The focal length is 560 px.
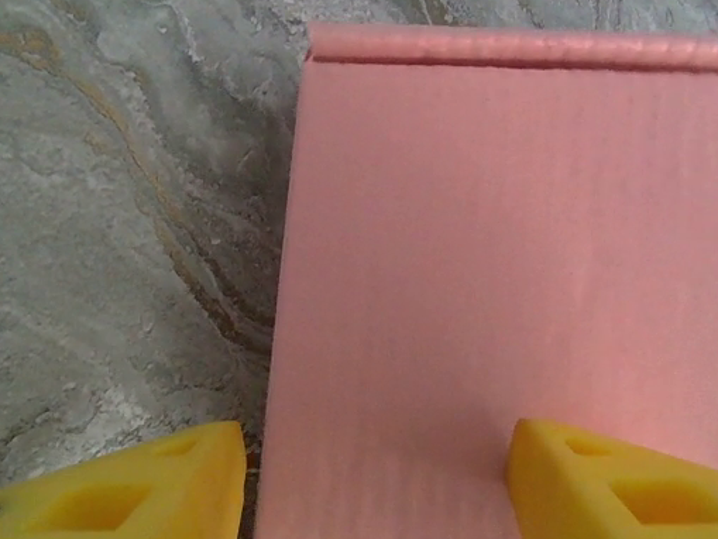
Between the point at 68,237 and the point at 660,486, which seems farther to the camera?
the point at 68,237

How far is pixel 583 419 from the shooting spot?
9.8cm

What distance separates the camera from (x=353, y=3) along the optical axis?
147 millimetres

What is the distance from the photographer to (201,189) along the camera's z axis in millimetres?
118

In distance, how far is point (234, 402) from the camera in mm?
125

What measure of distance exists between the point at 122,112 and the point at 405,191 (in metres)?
0.057

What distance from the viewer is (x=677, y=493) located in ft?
0.228

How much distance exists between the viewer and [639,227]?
0.326ft

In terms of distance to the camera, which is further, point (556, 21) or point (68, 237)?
point (556, 21)

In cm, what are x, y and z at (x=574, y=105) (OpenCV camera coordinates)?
(4.1, -3.1, 10.1)

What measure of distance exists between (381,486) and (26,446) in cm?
6.2

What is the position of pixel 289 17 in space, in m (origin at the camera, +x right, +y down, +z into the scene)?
(-0.017, -0.062, 0.133)

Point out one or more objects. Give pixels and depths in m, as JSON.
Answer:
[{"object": "flat pink panel", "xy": [548, 260], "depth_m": 0.100}]

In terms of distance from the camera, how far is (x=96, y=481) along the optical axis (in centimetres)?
7.3

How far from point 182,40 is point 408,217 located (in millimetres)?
61

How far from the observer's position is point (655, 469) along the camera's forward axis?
0.071 m

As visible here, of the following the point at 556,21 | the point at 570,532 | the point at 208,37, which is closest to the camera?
the point at 570,532

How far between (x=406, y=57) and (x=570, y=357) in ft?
0.209
